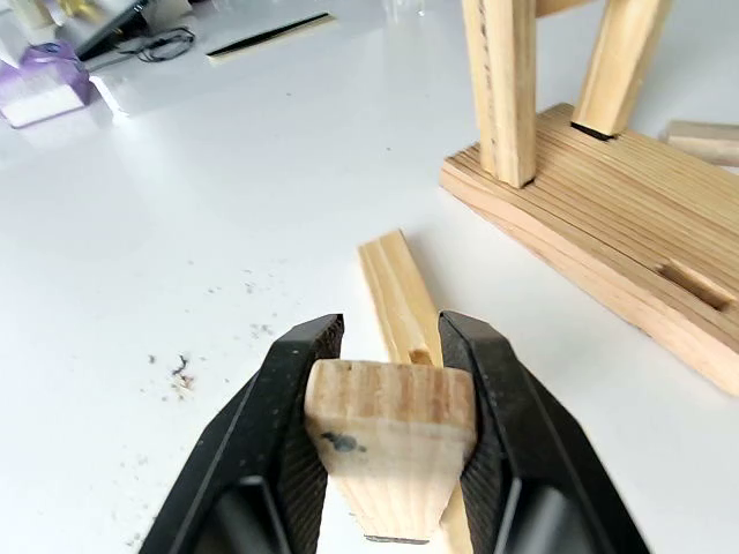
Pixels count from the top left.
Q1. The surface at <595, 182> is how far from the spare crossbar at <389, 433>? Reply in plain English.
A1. approx 246mm

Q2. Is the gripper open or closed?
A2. The gripper is partly open, with its jaws closed around a piece of wood.

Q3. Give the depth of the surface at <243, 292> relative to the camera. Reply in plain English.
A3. Depth: 247mm.

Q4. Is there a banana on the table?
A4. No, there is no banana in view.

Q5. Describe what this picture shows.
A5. Black gripper jaws hold a wooden block above a white tabletop, with another wooden bar below it, a slotted wooden base with upright pieces to the right, and a purple and white item and a dark cable in the background.

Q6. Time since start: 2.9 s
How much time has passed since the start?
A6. 2.9 s

